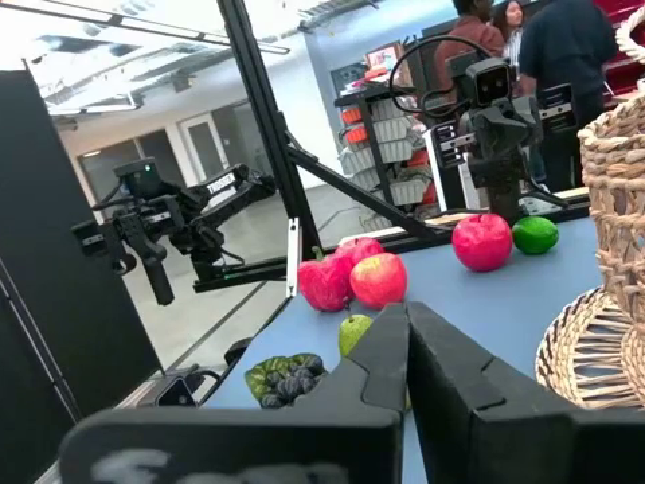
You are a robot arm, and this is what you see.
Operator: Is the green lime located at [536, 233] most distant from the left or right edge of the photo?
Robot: left
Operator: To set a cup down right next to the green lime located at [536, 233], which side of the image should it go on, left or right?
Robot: right
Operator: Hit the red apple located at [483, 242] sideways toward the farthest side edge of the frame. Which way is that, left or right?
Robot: left
